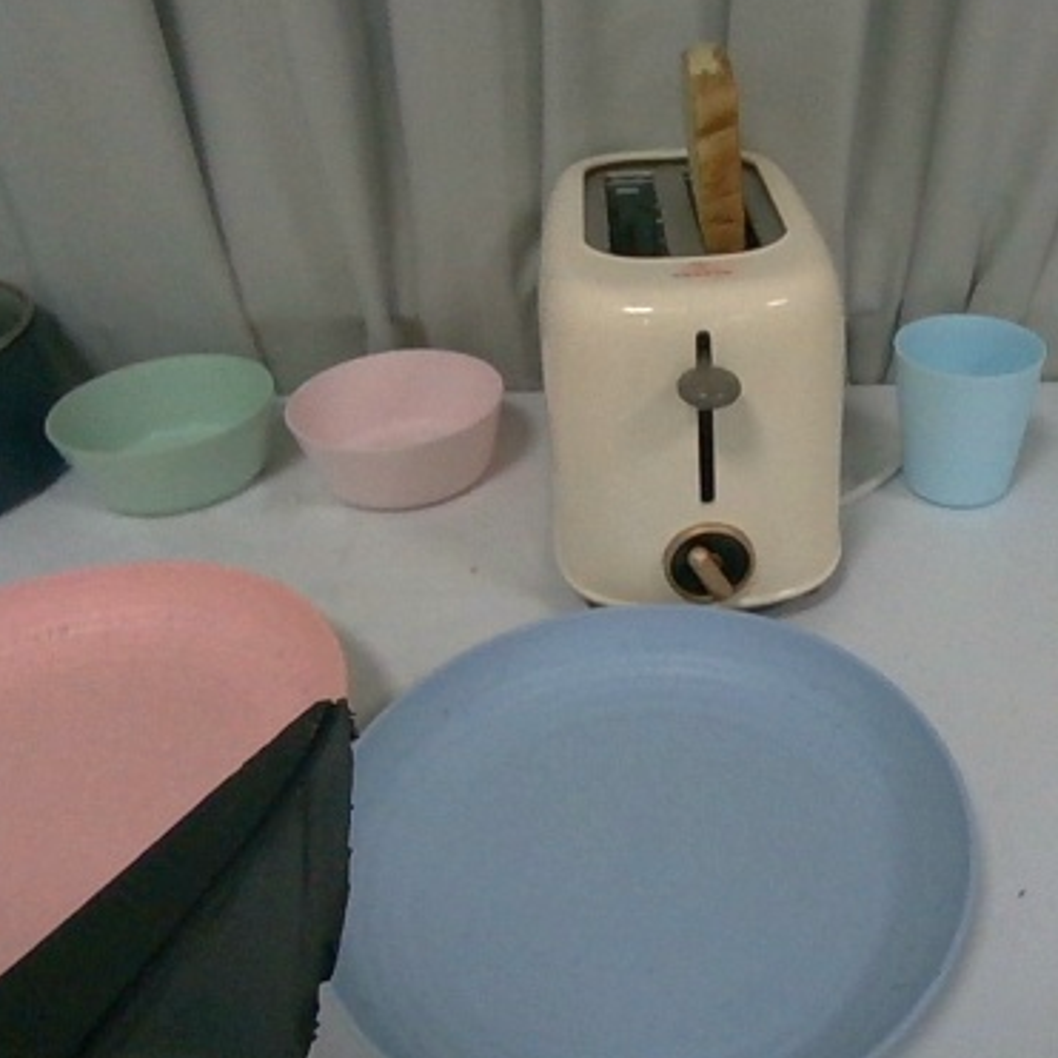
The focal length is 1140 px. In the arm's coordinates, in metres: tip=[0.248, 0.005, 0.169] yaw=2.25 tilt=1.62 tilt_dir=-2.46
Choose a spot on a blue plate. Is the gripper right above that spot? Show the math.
Blue plate: pixel (665, 839)
Going straight down, the gripper lands: below the picture
Offset right in the picture ≈ -0.020 m
Offset up in the picture ≈ 0.222 m
Picture right, in the arm's axes = (cos(yaw), sin(yaw)) = (cos(2.25), sin(2.25)) = (-0.628, 0.778)
Picture up, in the arm's axes = (-sin(yaw), cos(yaw)) = (-0.778, -0.628)
Move = offset right * picture right + offset up * picture up = -0.020 * (-0.628, 0.778) + 0.222 * (-0.778, -0.628) = (-0.160, -0.155) m
New position = tip + move = (0.248, 0.005) + (-0.160, -0.155) = (0.088, -0.150) m
Length of the move = sqrt((-0.160)^2 + (-0.155)^2) = 0.223 m
Lined up (within 0.02 m)? 0.223 >= 0.02, so no
